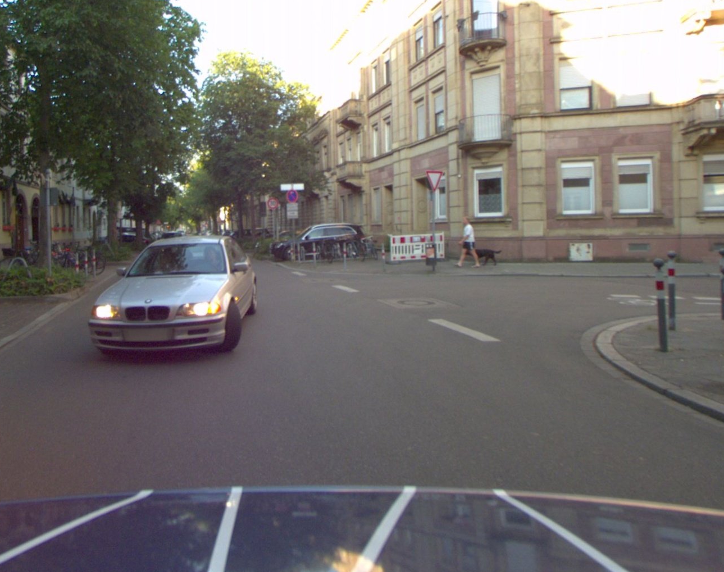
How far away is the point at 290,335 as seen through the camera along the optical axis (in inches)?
303

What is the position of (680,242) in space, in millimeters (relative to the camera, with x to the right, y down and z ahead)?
(9823, -1540, 19494)

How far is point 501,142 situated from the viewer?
61.9 ft

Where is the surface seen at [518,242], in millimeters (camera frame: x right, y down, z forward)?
(5137, -1596, 19710)

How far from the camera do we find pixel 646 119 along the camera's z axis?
1914cm

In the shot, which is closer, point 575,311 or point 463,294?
point 575,311

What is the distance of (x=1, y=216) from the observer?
71.6 ft

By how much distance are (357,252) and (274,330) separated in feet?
47.1

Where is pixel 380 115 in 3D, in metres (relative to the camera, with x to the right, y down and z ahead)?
(0.78, -9.16, 27.72)

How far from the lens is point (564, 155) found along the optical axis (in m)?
19.4

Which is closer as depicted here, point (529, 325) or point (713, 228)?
point (529, 325)

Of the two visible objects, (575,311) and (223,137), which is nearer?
(575,311)

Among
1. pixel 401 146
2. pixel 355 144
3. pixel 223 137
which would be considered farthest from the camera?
pixel 223 137

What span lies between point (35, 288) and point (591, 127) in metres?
18.2

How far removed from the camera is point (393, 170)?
26.7m

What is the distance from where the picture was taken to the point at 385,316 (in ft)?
31.4

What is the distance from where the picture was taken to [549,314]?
10.4 m

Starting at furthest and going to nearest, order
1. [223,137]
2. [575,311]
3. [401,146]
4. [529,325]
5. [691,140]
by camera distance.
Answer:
[223,137] > [401,146] > [691,140] > [575,311] > [529,325]

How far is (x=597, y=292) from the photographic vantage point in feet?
43.5

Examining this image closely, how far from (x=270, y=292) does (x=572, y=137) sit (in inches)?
493

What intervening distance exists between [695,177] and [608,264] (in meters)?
3.72

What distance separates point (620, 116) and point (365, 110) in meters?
13.8

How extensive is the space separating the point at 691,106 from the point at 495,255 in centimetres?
743
